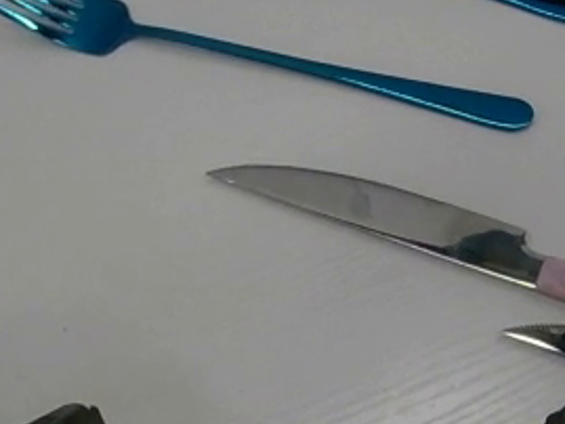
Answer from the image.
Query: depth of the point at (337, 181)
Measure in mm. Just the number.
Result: 284
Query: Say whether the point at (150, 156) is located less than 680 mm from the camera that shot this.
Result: yep
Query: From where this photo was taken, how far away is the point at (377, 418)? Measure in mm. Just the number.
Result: 256
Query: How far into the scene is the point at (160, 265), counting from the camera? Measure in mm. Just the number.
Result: 296
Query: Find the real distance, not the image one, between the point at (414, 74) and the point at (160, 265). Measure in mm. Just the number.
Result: 111
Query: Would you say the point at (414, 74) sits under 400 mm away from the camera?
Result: yep
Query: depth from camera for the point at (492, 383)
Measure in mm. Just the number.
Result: 249
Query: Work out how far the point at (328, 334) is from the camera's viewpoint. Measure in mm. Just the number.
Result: 270
